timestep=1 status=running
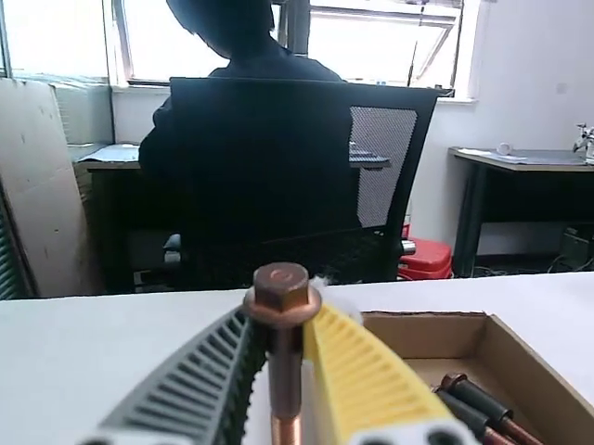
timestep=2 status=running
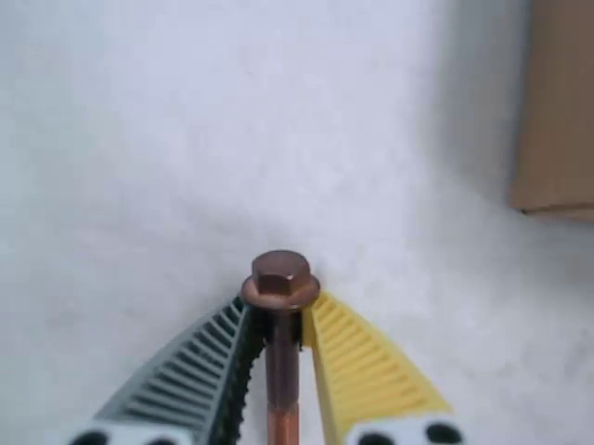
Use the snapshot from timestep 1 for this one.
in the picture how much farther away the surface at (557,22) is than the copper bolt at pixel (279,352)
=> Roughly 2.04 meters.
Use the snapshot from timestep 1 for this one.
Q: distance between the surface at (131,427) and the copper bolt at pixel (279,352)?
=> Roughly 0.04 meters.
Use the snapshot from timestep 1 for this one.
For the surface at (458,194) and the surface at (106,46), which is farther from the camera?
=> The surface at (458,194).
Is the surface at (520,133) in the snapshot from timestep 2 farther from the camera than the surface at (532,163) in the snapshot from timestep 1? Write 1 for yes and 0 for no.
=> 0
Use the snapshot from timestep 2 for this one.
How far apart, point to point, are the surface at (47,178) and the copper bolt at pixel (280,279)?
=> Roughly 0.10 meters.
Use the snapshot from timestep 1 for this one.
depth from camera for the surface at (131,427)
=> Roughly 0.08 meters.
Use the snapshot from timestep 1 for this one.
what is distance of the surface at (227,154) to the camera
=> Roughly 0.71 meters.
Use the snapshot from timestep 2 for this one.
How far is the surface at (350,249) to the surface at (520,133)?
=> Roughly 0.07 meters.
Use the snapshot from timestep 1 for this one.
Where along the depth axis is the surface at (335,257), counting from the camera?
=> Roughly 0.83 meters.
